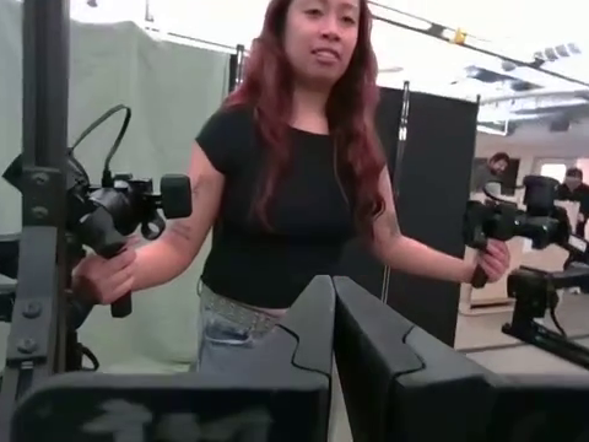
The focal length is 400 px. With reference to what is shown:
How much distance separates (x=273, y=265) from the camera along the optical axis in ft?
2.306

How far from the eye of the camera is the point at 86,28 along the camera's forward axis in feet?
6.719

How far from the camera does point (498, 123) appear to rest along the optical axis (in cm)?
463.7

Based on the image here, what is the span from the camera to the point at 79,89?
6.711ft

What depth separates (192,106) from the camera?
7.224ft

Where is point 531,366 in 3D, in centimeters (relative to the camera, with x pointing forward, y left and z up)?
(278.7, -167.9, -102.8)

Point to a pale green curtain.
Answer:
(156,173)

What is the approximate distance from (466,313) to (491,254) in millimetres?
3511

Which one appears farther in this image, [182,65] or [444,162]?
[444,162]

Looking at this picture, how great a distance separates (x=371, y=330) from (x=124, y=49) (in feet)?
7.942

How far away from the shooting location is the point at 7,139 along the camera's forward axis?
1981mm

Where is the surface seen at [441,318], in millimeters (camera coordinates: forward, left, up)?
(2760, -1021, -680)

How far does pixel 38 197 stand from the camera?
22.4 centimetres

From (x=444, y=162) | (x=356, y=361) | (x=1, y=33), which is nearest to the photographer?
(x=356, y=361)

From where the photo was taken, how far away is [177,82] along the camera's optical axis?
217.3 centimetres

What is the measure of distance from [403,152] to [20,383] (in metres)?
2.577

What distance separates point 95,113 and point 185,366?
4.818 feet

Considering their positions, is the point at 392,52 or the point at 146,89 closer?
the point at 146,89
